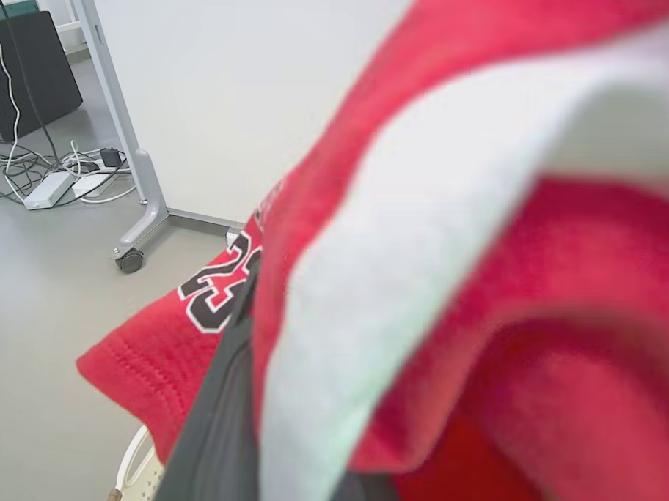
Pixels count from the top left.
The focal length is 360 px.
### distance from camera to the point at column 183, row 14?
0.587 metres

### How far apart are the point at column 259, row 110 and the point at column 348, row 75 in real space, point to point?
0.184 metres

### How far would I have to move to get from the point at column 229, row 40 to the point at column 12, row 319 in a straight line?
0.760 metres

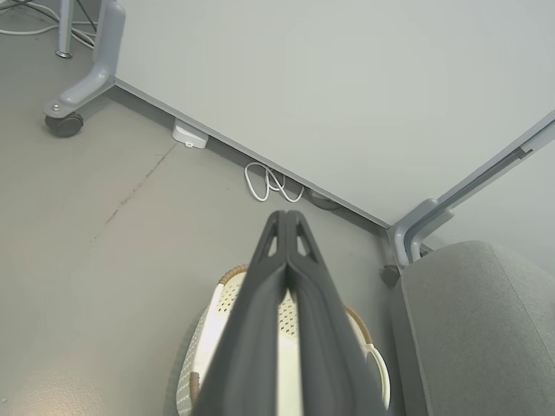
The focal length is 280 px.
### distance from camera to the point at column 460, row 69?
0.589 metres

### How far apart are the point at column 55, row 274 and the point at column 73, row 108 in real space, point to point?
0.352 metres

### How far would I have to move to get from the point at column 464, row 361 to the point at column 395, row 391 in a straight line?
0.214 metres

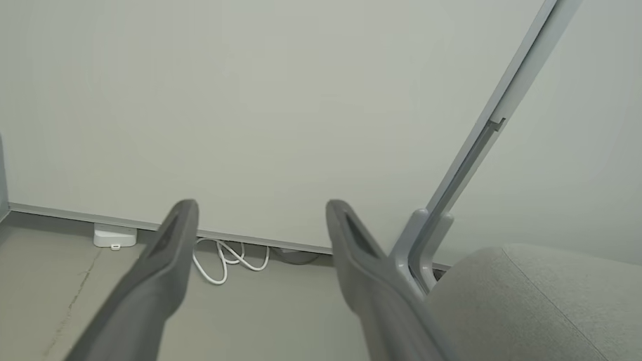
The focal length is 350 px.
### distance from camera to the point at column 62, row 154?
0.612 metres

### How far apart are the point at column 95, row 5 and the point at column 416, row 223 in real space, point to point?
0.837 metres

### How far would I have to move to get from the point at column 64, row 148 to the point at column 105, row 118 in a straight line?
0.110 metres

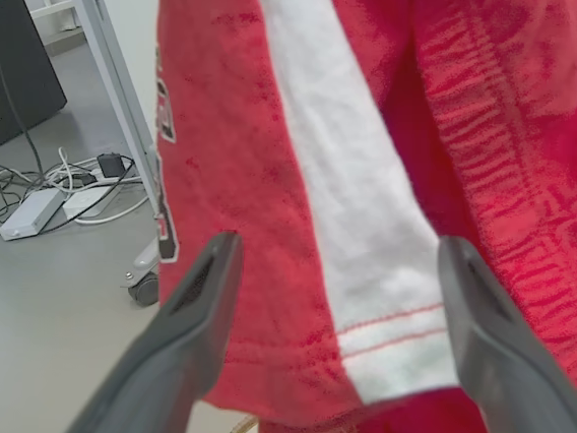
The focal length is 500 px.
### distance from camera to the point at column 6, row 142?
1.930 metres

### How far apart are the point at column 89, row 376 and the point at column 64, row 224 in real space, point to point?
0.577 metres

### How far would I have to move to get from the point at column 103, row 166 to the point at column 6, row 142 in a straight line?
0.725 metres

